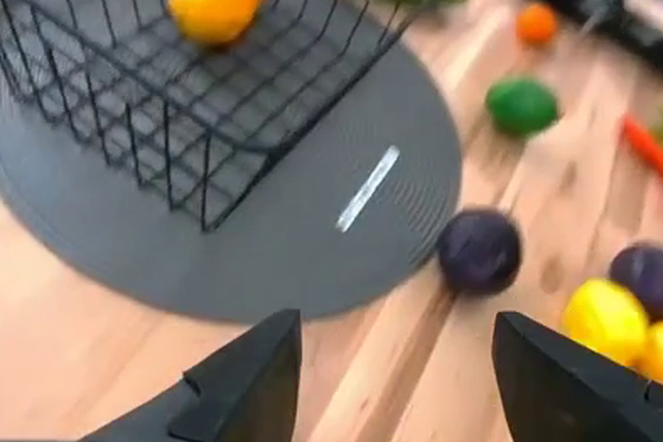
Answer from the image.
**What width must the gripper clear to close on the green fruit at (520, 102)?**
about 63 mm

